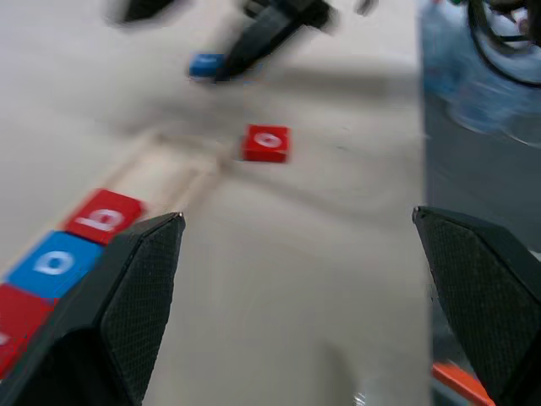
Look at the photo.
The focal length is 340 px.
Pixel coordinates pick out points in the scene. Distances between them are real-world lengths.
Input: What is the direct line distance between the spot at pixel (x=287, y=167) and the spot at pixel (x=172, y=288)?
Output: The distance from the spot at pixel (x=287, y=167) to the spot at pixel (x=172, y=288) is 14.3cm.
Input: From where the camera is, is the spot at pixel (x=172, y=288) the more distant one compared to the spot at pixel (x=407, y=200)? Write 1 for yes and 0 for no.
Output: 0
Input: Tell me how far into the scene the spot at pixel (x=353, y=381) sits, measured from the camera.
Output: In this image, the depth of the spot at pixel (x=353, y=381) is roughly 13.3cm.
